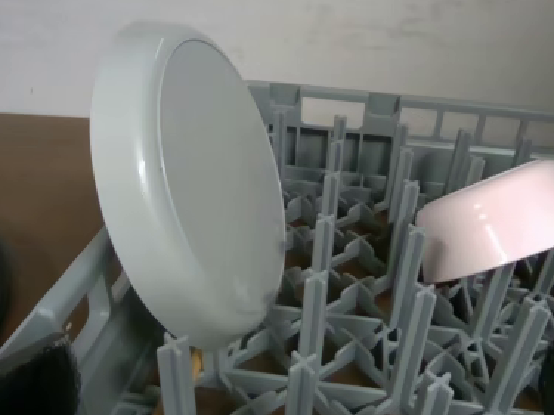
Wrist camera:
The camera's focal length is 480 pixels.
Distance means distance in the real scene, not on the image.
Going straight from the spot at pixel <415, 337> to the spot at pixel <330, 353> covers 3.0 inches.
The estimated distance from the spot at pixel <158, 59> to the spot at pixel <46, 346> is 6.0 inches.
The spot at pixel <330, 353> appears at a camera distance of 11.9 inches.
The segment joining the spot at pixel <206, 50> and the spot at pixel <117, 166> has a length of 3.9 inches.
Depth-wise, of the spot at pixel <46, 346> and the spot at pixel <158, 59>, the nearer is the spot at pixel <46, 346>.
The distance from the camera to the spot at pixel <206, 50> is 10.2 inches.
